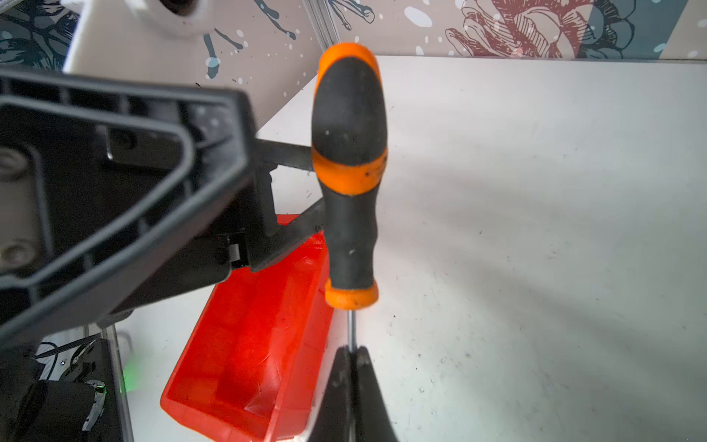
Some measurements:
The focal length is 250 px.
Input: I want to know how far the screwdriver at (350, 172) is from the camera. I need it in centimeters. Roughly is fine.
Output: approximately 7 centimeters
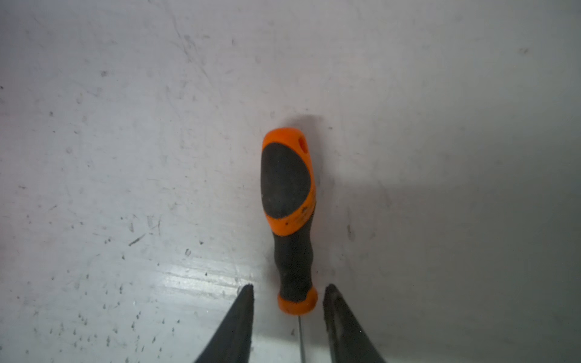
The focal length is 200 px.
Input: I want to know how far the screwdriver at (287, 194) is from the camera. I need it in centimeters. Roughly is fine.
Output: approximately 9 centimeters
